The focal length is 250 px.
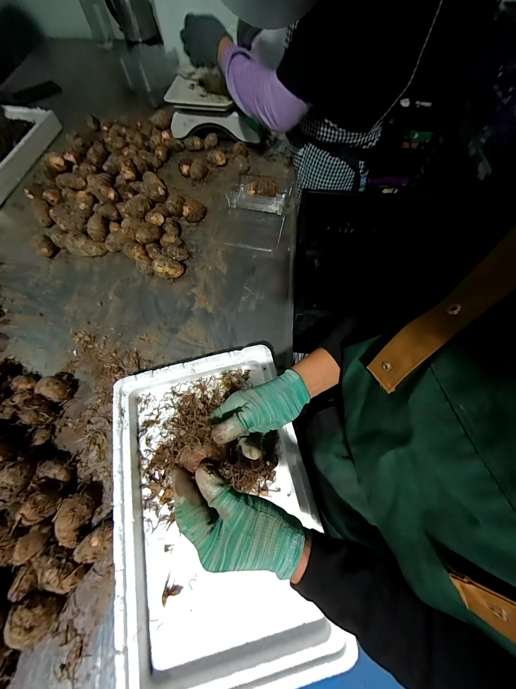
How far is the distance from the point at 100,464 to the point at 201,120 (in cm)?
93.8

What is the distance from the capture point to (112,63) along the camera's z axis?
1144 millimetres

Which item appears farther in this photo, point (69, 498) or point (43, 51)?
point (43, 51)

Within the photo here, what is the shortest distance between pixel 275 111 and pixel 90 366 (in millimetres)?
654

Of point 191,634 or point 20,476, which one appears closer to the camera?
point 191,634

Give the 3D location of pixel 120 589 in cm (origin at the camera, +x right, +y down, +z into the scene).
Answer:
(-19.2, 34.2, 34.4)

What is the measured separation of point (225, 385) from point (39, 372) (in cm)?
39.7

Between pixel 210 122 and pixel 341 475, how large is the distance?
96.5 cm

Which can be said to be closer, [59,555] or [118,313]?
[59,555]

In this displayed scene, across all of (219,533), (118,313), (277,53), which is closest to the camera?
(219,533)

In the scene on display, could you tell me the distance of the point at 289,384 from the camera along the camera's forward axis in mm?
312

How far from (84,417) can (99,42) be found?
1.600m

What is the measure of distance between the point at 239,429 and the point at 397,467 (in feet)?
0.514

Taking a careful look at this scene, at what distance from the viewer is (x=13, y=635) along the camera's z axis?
31.6 centimetres

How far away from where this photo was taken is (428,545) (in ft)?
0.596

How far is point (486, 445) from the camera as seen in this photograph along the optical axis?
154 millimetres

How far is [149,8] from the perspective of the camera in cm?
101.4

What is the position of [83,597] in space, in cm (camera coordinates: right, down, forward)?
(-26.4, 38.2, 37.2)

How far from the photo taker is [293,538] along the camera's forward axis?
0.231m

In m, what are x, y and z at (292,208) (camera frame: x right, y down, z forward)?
(0.093, -0.365, 0.661)

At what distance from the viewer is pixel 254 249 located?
61.6 cm

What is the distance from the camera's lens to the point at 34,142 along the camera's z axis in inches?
30.09

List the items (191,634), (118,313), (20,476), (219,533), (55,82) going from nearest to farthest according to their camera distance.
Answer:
(219,533), (191,634), (20,476), (118,313), (55,82)
